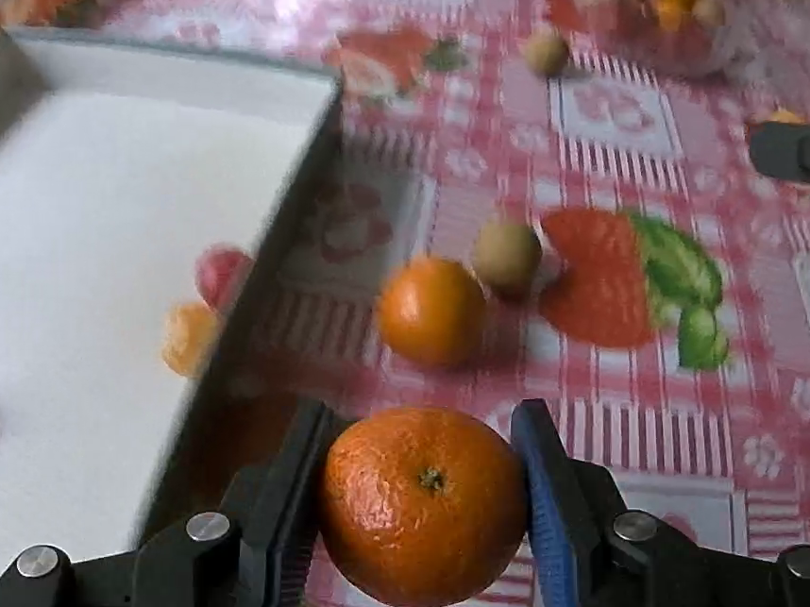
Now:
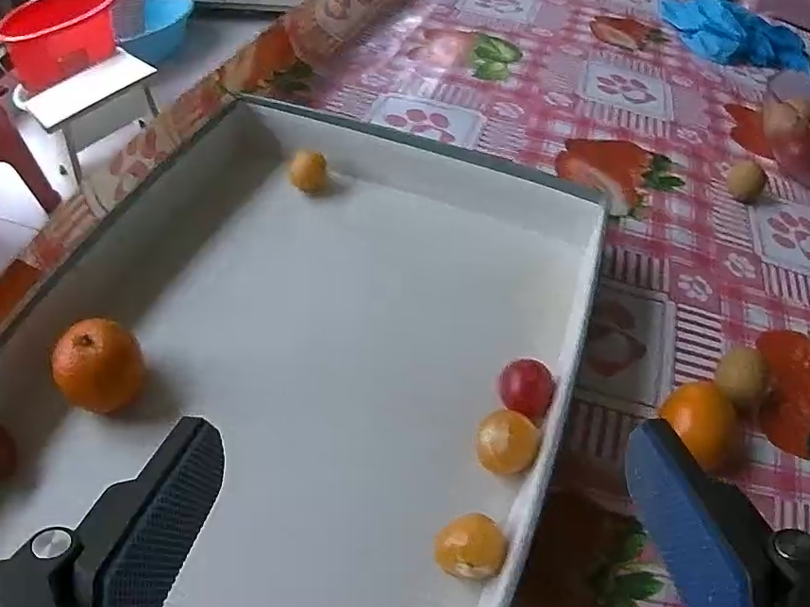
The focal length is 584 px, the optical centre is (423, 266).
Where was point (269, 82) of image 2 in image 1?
[50, 18]
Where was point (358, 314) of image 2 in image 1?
[82, 223]
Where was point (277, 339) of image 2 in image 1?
[6, 256]
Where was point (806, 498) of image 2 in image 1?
[606, 396]
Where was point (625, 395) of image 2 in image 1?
[361, 283]
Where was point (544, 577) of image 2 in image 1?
hidden
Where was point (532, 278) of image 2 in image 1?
[267, 168]
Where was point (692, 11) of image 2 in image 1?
out of view
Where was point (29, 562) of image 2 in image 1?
on the gripper
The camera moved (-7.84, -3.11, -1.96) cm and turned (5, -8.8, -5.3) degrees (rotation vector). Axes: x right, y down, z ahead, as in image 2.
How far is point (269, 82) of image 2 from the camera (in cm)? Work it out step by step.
In image 1: (50, 18)
Lens distortion: too large to triangulate
Depth by eye: about 37.5 cm
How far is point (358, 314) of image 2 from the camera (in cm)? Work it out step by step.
In image 1: (82, 223)
Lens distortion: too large to triangulate
Depth by eye: about 25.4 cm
